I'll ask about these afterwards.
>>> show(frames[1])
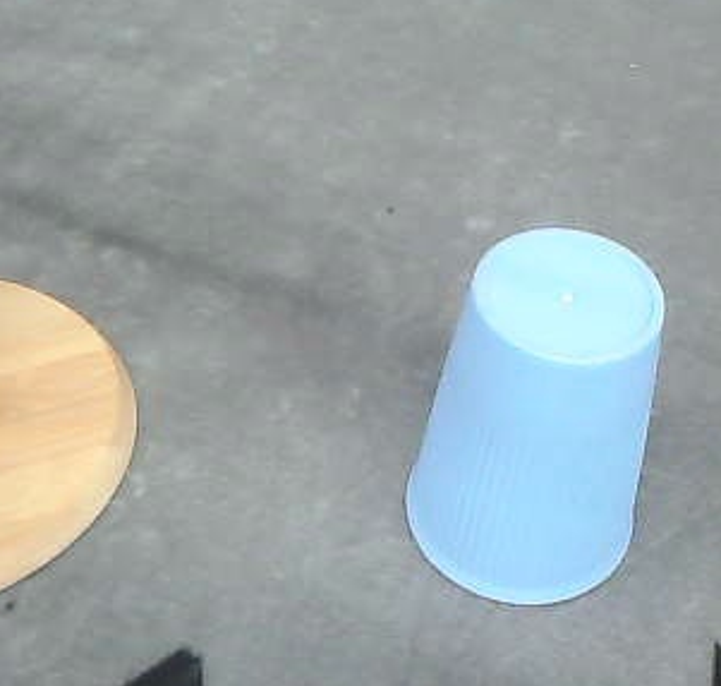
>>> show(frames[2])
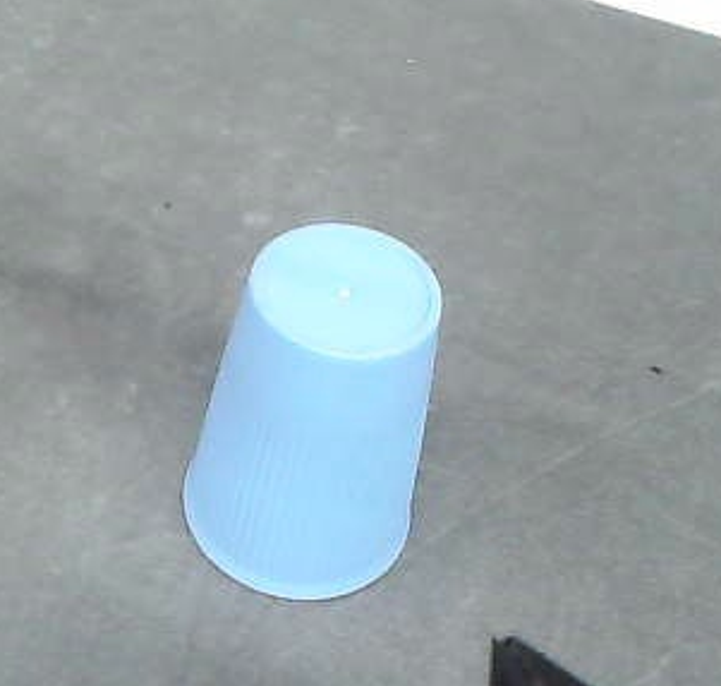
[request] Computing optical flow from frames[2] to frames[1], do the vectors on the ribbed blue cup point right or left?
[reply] right
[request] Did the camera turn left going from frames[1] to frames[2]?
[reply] no
